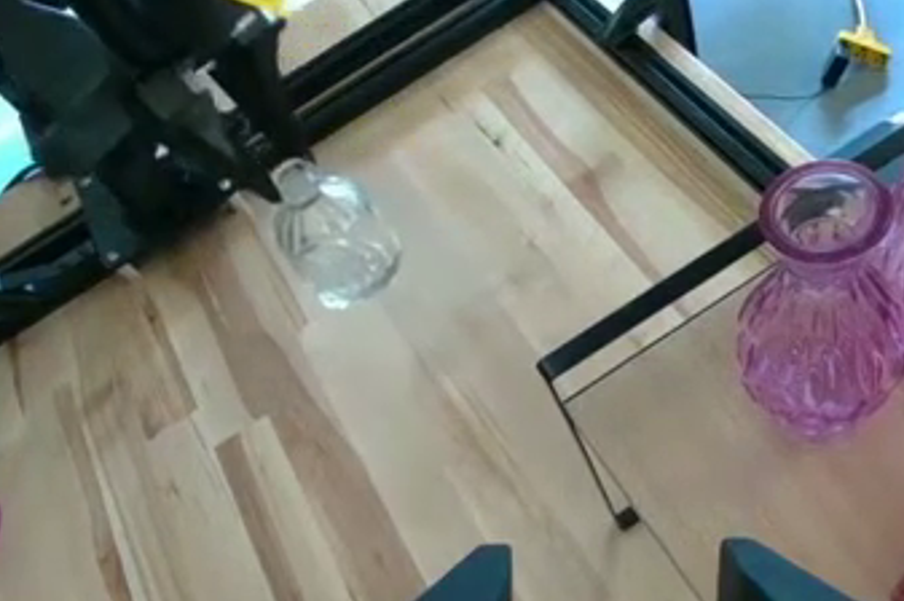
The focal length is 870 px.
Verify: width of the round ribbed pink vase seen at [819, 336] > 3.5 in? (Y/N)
N
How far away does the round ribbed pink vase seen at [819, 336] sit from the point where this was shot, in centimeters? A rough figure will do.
about 29 cm
